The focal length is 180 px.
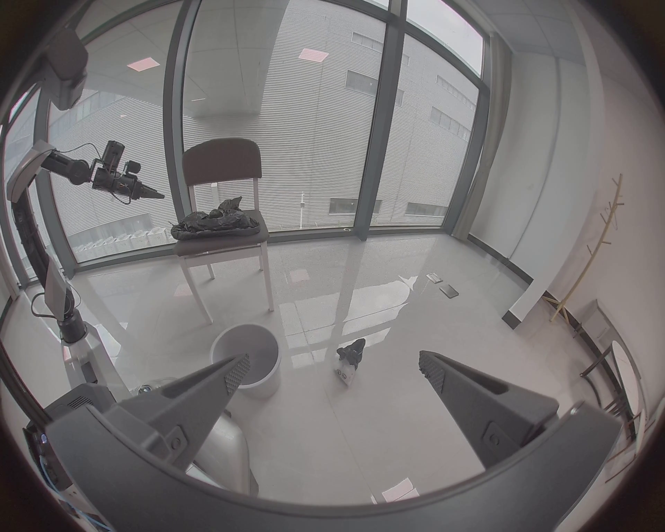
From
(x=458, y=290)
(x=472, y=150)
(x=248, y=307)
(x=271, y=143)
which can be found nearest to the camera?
(x=248, y=307)

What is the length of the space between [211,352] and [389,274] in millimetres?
1196

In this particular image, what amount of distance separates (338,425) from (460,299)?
1.20m

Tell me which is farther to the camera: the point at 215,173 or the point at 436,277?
the point at 436,277

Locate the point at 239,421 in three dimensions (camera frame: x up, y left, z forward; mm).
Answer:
(-560, 336, 474)

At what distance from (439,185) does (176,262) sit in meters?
2.75

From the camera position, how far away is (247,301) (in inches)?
37.14

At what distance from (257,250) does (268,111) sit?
1033mm

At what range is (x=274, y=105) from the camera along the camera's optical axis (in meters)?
0.94

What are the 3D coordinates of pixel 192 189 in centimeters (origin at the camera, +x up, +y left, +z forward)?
(39.1, 71.9, 73.1)

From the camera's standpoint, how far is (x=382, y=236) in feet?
6.13

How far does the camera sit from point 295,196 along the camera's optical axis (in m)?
1.39

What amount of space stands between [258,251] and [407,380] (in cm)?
85.0

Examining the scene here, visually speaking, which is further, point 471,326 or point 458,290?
point 458,290

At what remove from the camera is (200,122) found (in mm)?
808

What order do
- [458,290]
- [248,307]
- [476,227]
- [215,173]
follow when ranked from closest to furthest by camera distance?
[215,173]
[248,307]
[458,290]
[476,227]

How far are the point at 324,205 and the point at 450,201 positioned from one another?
180.3 centimetres

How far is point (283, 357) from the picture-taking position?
724 millimetres

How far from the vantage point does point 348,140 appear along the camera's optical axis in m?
1.27

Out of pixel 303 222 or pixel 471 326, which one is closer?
pixel 471 326

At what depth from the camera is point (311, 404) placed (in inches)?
22.62

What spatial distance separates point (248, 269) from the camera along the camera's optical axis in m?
1.16

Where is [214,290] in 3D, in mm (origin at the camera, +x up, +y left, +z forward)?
(-145, 714, 965)
